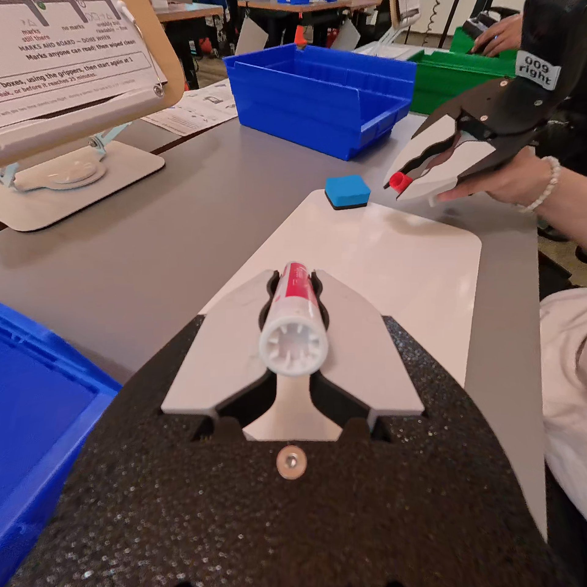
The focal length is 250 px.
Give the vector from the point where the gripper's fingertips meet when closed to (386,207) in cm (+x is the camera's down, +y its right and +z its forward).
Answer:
(-11.0, 13.2, 20.3)

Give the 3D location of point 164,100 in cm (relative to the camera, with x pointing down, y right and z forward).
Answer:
(-26.5, -17.8, 33.8)

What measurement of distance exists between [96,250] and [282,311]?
1.052ft

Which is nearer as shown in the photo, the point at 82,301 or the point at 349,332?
the point at 349,332

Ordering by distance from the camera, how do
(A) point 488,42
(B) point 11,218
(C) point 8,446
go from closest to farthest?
(C) point 8,446
(B) point 11,218
(A) point 488,42

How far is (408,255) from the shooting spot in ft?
0.942

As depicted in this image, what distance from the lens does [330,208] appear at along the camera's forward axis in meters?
0.340

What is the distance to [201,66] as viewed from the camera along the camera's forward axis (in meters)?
3.781

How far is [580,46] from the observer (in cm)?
19.0

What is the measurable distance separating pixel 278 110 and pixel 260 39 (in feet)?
10.794

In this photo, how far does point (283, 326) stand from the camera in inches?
2.64

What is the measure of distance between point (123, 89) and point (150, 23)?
11.0 centimetres

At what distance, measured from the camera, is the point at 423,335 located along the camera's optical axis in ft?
0.735

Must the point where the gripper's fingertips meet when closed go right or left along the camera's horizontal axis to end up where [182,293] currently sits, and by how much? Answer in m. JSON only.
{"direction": "left", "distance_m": 0.112}

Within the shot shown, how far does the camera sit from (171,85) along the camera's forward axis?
0.345m

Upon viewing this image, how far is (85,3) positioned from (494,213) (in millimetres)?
552

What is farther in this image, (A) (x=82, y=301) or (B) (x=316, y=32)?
(B) (x=316, y=32)

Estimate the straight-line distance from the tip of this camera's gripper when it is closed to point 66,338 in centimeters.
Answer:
22.1

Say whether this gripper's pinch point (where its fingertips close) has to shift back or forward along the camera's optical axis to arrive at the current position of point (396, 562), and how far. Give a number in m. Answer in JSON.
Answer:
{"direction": "back", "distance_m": 0.105}

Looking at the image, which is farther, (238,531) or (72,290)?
(72,290)

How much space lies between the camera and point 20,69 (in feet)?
0.770

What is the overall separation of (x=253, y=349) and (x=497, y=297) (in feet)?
0.927

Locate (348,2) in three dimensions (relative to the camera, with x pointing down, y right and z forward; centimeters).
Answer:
(-329.8, 61.9, 279.2)

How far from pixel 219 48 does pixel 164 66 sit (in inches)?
215.21

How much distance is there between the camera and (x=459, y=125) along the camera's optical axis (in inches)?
10.34

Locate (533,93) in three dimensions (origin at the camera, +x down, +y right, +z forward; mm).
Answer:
(-188, 226, 231)

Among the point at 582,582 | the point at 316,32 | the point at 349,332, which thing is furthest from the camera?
the point at 316,32
